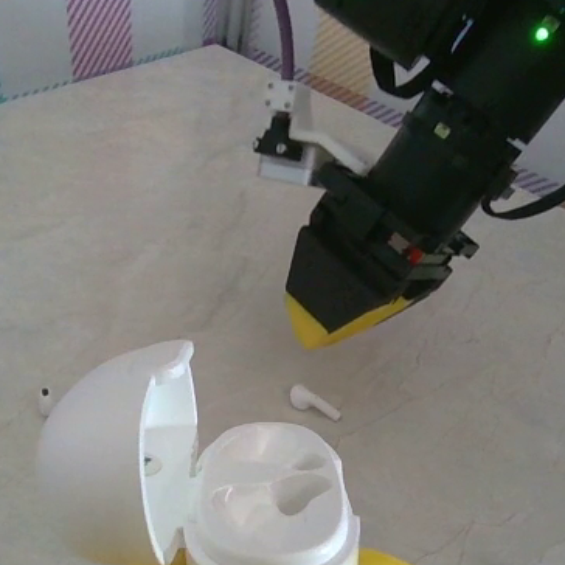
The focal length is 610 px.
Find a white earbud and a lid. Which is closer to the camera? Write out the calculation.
White earbud: at (301, 399), depth ≈ 36.7 cm
Lid: at (118, 438), depth ≈ 6.3 cm
Depths: 6.3 < 36.7
Answer: lid
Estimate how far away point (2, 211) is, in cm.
45.6
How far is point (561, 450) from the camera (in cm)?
37.7
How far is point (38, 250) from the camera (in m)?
0.43
